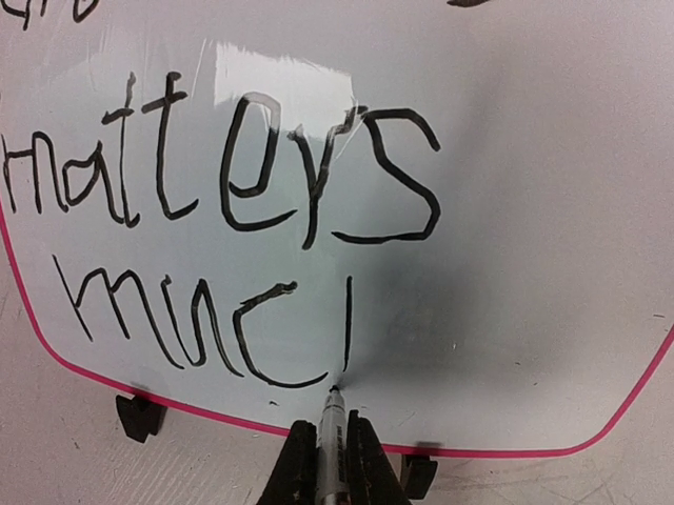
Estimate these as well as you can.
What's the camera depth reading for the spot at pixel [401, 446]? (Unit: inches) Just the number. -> 6.5
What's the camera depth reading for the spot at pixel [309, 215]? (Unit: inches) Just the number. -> 4.7
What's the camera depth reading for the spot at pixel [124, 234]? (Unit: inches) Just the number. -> 5.3
